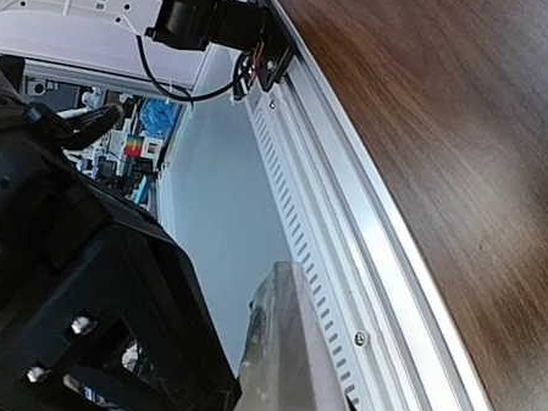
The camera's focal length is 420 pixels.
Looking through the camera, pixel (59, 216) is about 9 centimetres away.
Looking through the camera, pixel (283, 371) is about 9 centimetres away.
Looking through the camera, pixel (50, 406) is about 9 centimetres away.
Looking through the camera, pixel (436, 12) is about 25 centimetres away.
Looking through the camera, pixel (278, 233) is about 41 centimetres away.
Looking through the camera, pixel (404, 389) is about 24 centimetres away.
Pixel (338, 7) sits 36 centimetres from the camera.
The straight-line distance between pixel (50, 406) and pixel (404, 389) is 22 centimetres.
